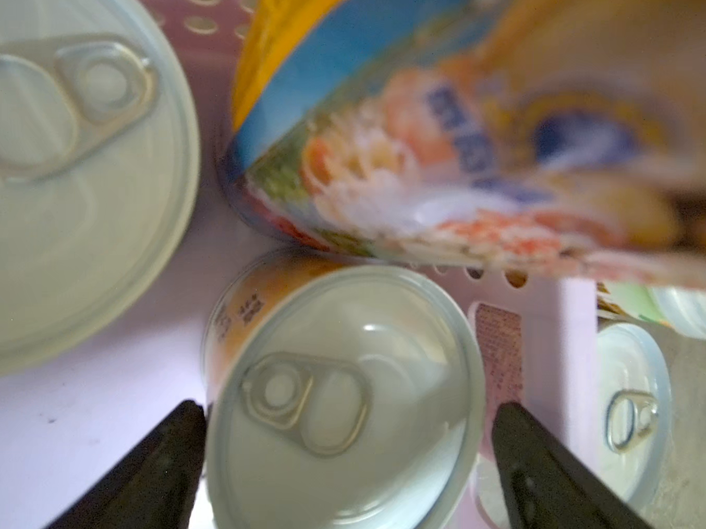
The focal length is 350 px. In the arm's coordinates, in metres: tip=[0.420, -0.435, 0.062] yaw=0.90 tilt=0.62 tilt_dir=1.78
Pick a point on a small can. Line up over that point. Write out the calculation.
Small can: at (345, 397)
Going straight down, the gripper lands at: (344, 421)
Gap right in the picture ≈ -0.003 m
Gap up in the picture ≈ 0.010 m
Picture right, in the arm's axes = (cos(yaw), sin(yaw)) = (cos(0.90), sin(0.90)) = (0.622, 0.783)
Picture up, in the arm's axes = (-sin(yaw), cos(yaw)) = (-0.783, 0.622)
Move = gap right × picture right + gap up × picture up = -0.003 × (0.622, 0.783) + 0.010 × (-0.783, 0.622) = (-0.010, 0.004) m
Target = tip + move = (0.420, -0.435) + (-0.010, 0.004) = (0.410, -0.431) m
Distance to move = √((-0.010)² + 0.004²) = 0.011 m
Lined up to begin with (within 0.02 m)? 0.011 < 0.02, so yes
